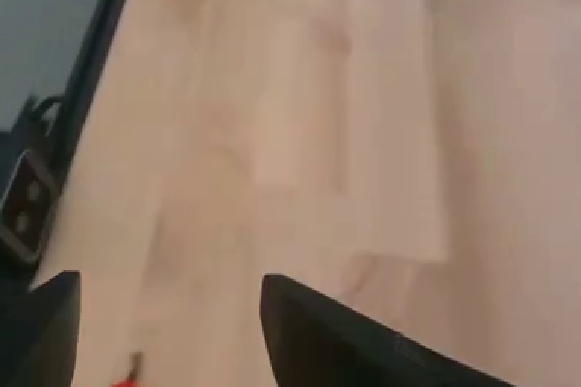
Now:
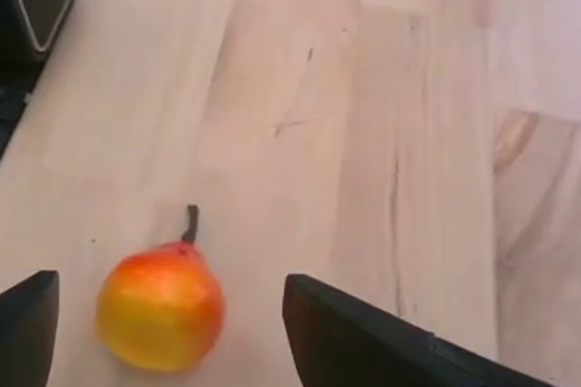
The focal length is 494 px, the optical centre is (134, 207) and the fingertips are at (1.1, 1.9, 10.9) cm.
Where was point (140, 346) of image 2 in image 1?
out of view
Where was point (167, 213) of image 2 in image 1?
[120, 360]
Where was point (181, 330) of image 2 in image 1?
out of view
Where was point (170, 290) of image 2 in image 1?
out of view
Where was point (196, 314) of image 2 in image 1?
out of view
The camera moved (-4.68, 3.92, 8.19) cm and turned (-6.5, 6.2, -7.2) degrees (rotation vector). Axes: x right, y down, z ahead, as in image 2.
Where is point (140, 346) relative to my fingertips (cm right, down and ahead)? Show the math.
Same point in image 1: out of view, so can't triangulate
Estimated depth ≈ 11.3 cm
Right of the camera = (x - centre x) · depth / focal length = (140 - 134) · 11.3 / 494 = 0.1 cm
Down from the camera = (y - centre y) · depth / focal length = (346 - 207) · 11.3 / 494 = 3.2 cm
From the fingertips = (right, down, depth) - fingertips = (0.1, 3.2, 11.3) - (1.1, 1.9, 10.9) = (-1.0, 1.3, 0.4) cm
Would the fingertips close on that exact spot? maybe
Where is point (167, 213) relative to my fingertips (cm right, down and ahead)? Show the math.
Same point in image 1: (120, 360)
Lens distortion: small
Corrected for the turn = (120, 360) rotated by (6.5, -6.2, 7.2) degrees = (52, 296)
Shift in x = 52 - 167 = -115 px
Pixels from centre = 52 - 134 = -82 px
Depth = (focal length · move right - pixels from centre · move ahead) / shift = (494 · (-4.68) - (-82) · 8.19) / (-115) = (-2311.92 - (-671.58)) / (-115) = -1640.34 / (-115) = 14.3 cm
Right of the camera = (x - centre x) · depth / focal length = (167 - 134) · 14.3 / 494 = 1.0 cm
Down from the camera = (y - centre y) · depth / focal length = (213 - 207) · 14.3 / 494 = 0.2 cm
From the fingertips = (right, down, depth) - fingertips = (1.0, 0.2, 14.3) - (1.1, 1.9, 10.9) = (-0.1, -1.7, 3.4) cm
Would the fingertips close on that exact spot? no
